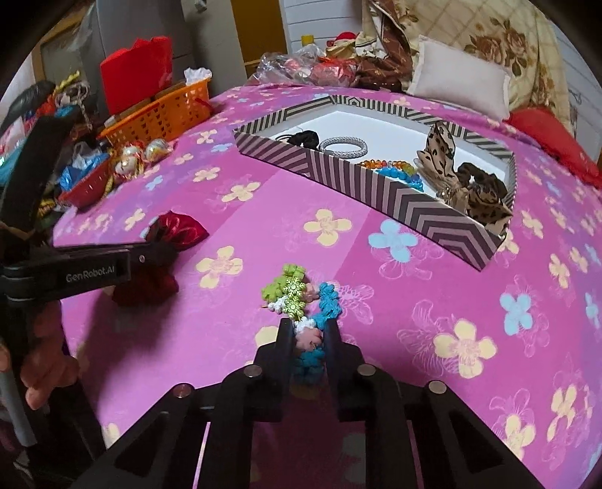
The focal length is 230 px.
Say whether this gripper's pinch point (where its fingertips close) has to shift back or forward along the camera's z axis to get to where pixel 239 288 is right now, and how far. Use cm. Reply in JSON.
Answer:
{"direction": "forward", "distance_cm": 2.7}

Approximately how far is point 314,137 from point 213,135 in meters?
0.243

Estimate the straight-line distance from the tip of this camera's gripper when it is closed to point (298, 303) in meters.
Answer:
0.018

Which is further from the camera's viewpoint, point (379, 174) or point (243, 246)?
point (243, 246)

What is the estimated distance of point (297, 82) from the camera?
679 mm

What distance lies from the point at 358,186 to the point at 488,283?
0.131m

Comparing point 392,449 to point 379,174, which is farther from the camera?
point 379,174

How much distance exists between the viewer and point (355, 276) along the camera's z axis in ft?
0.496

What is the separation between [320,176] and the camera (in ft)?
0.687

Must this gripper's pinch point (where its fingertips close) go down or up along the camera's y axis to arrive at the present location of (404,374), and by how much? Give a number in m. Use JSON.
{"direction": "down", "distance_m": 0.022}

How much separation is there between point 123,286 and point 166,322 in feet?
0.163

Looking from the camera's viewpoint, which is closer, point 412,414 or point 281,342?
point 412,414

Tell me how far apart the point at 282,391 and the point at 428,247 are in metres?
0.146

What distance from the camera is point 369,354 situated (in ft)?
0.390

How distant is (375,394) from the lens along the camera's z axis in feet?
0.210

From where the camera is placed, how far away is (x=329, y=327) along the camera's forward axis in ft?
0.369

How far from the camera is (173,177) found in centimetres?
29.2

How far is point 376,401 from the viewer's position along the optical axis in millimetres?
60

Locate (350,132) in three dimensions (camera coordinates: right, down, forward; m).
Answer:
(0.069, -0.197, 0.295)

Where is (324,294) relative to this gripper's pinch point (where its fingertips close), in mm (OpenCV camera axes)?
(12, -20, 11)

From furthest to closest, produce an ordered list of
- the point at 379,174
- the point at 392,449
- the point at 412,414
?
the point at 379,174
the point at 412,414
the point at 392,449

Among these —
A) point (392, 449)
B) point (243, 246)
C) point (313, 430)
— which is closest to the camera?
point (392, 449)

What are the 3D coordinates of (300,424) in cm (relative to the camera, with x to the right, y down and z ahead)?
(-0.1, 8.1, 10.0)

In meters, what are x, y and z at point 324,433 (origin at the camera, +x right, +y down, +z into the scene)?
(0.011, 0.085, 0.096)

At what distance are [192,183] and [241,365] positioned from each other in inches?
9.66

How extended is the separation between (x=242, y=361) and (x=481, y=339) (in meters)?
0.149

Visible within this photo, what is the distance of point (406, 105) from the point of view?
397 millimetres
